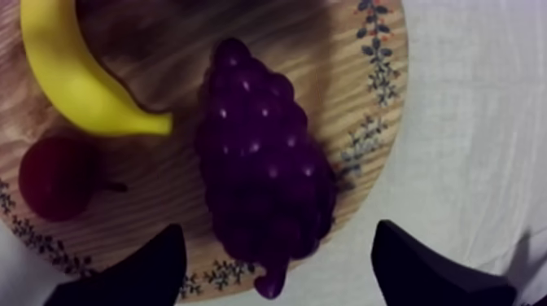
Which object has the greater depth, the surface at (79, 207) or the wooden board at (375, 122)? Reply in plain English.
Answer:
Comparing the surface at (79, 207) with the wooden board at (375, 122), the object at greater depth is the wooden board at (375, 122).
